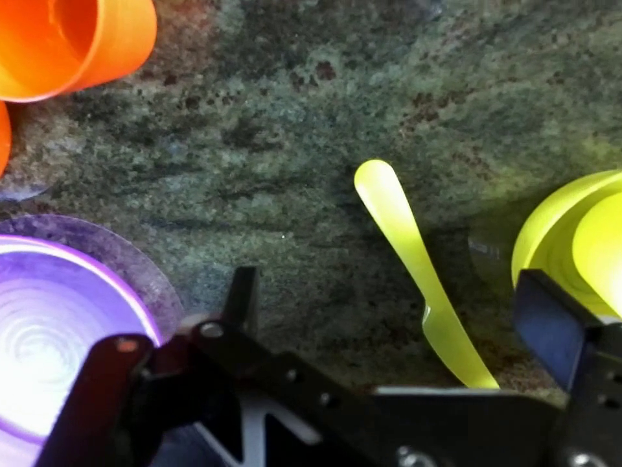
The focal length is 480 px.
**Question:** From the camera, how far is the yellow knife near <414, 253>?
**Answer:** The depth is 277 mm.

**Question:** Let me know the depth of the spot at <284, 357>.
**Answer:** I'd estimate 97 mm.

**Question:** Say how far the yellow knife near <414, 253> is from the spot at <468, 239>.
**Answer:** Around 31 mm, point to point.

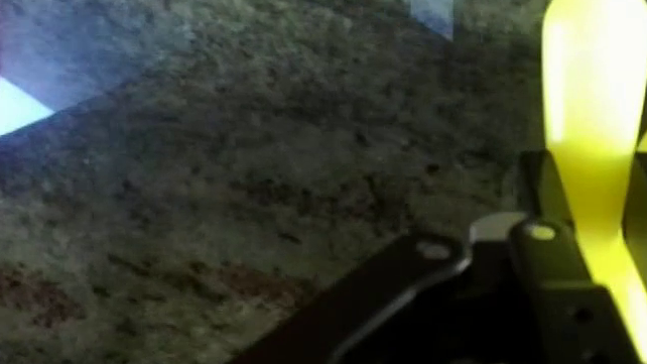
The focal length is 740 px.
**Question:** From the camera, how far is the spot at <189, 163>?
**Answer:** The depth is 252 mm.

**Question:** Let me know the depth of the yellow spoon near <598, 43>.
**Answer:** I'd estimate 147 mm.

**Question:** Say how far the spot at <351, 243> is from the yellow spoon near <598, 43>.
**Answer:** Around 126 mm, point to point.

